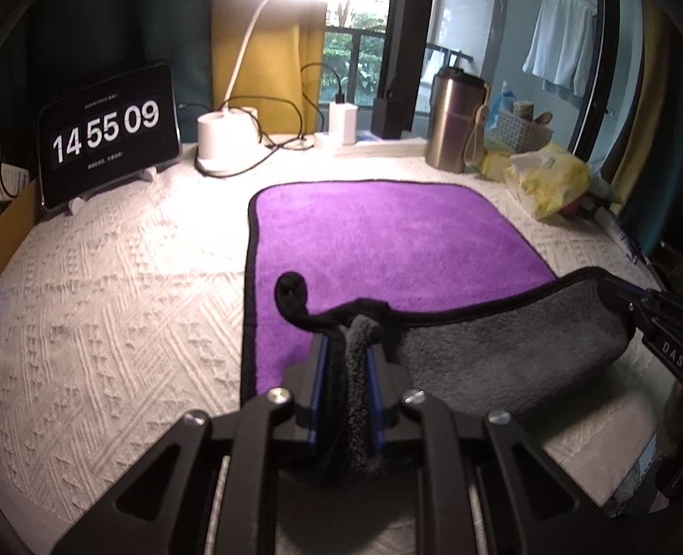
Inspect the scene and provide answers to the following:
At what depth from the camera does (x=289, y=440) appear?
2.57 inches

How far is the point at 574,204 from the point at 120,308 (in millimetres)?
584

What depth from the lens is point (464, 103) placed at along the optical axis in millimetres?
310

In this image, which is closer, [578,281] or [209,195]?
[578,281]

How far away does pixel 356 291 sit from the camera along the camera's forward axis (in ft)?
0.64

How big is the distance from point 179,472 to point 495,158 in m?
0.49

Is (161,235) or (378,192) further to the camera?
(378,192)

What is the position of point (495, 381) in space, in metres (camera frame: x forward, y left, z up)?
(0.116, -0.076, -0.052)

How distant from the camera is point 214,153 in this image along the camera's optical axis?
33.1 cm

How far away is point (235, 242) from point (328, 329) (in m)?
0.14

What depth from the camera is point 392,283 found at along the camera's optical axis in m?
0.20

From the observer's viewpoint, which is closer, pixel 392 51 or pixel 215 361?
pixel 215 361

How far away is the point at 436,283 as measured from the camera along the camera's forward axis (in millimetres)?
208

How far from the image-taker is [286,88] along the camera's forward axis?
1.116 ft

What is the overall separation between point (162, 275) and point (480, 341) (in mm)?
232

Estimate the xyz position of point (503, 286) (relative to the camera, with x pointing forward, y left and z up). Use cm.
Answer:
(21.0, -13.9, -0.8)

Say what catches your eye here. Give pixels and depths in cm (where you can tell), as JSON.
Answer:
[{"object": "white charger", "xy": [343, 123], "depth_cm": 34.4}, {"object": "towel", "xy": [390, 241], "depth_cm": 24.2}, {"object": "tablet", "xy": [108, 134]}, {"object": "white textured cloth", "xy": [119, 277], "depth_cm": 18.3}]

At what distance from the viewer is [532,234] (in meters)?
0.29
